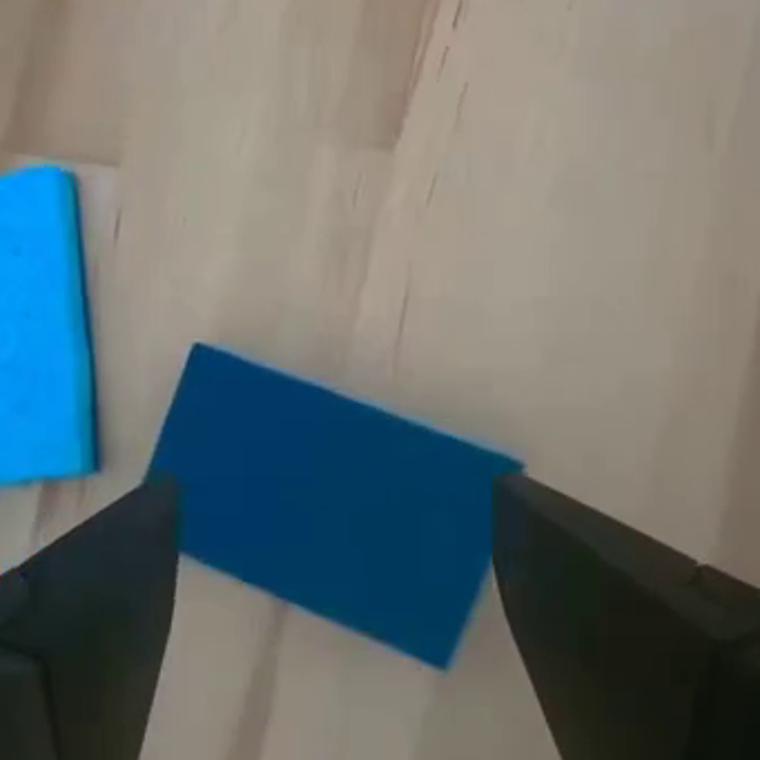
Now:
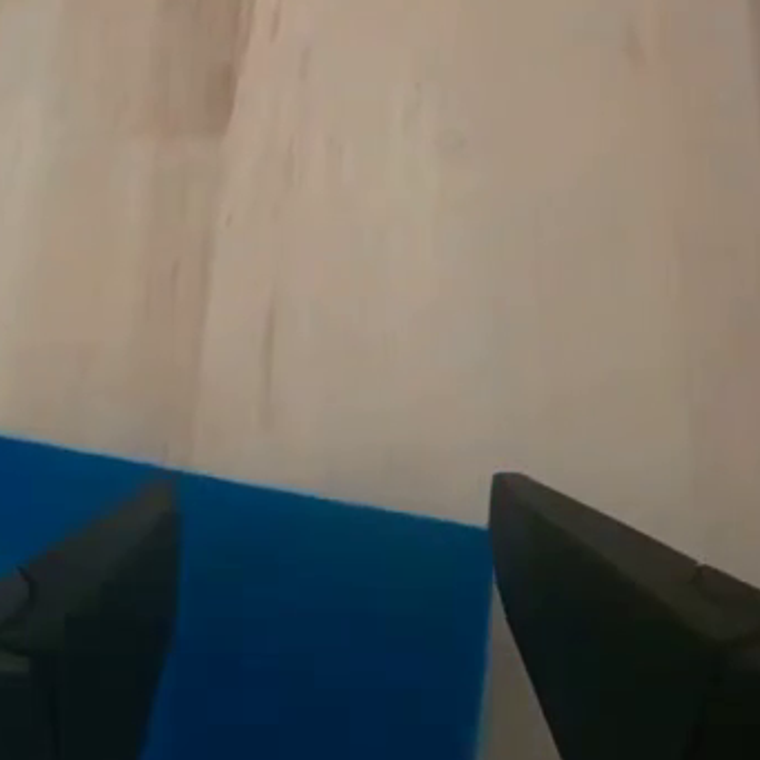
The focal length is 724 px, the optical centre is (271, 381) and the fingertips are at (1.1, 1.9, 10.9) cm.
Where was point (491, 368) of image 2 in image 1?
[543, 347]
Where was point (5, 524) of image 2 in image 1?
[229, 407]
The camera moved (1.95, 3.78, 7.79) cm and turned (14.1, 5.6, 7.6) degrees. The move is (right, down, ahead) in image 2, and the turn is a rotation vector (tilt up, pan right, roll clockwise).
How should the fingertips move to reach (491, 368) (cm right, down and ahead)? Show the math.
In image 1: (543, 347)
Lens distortion: small
Without the rotation = (543, 347) rotated by (-14.1, -5.6, -7.6) degrees = (473, 494)
Disparity in y = 494 − 368 = 126 px
Pixels from centre = 494 − 381 = 113 px
Depth = (focal length × move down − pixels from centre × move ahead) / disparity = (724 × 3.78 − 113 × 7.79) / 126 = (2736.72 − 880.27) / 126 = 1856.45 / 126 = 14.7 cm
Right of the camera = (x − centre x) × depth / focal length = (491 − 271) × 14.7 / 724 = 4.5 cm
Down from the camera = (y − centre y) × depth / focal length = (368 − 381) × 14.7 / 724 = -0.3 cm
From the fingertips = (right, down, depth) − fingertips = (4.5, -0.3, 14.7) − (1.1, 1.9, 10.9) = (3.4, -2.2, 3.8) cm
Between the fingers? no
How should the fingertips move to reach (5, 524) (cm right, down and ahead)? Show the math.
In image 1: (229, 407)
Lens distortion: small
Without the rotation = (229, 407) rotated by (-14.1, -5.6, -7.6) degrees = (170, 602)
Disparity in x = 170 − 5 = 165 px
Pixels from centre = 170 − 271 = -101 px
Depth = (focal length × move right − pixels from centre × move ahead) / disparity = (724 × 1.95 − (-101) × 7.79) / 165 = (1411.8 − (-786.79)) / 165 = 2198.59 / 165 = 13.3 cm
Right of the camera = (x − centre x) × depth / focal length = (5 − 271) × 13.3 / 724 = -4.9 cm
Down from the camera = (y − centre y) × depth / focal length = (524 − 381) × 13.3 / 724 = 2.6 cm
From the fingertips = (right, down, depth) − fingertips = (-4.9, 2.6, 13.3) − (1.1, 1.9, 10.9) = (-6.0, 0.7, 2.4) cm
Between the fingers? no
